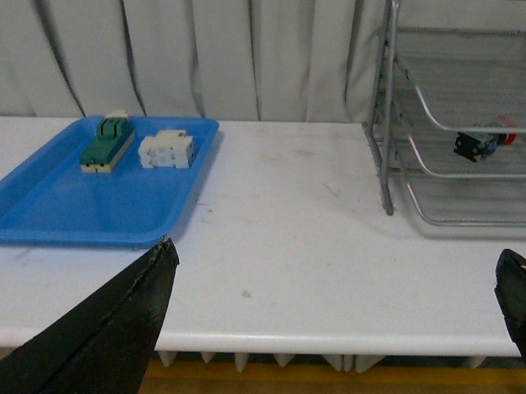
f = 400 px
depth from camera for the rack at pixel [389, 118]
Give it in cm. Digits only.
54.9

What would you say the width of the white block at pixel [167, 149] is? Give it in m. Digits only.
0.086

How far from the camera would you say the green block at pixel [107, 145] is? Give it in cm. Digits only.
63.0

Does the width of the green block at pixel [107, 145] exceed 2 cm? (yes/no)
Yes

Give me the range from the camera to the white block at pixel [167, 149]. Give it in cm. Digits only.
61.5

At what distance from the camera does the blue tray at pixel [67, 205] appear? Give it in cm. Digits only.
54.4

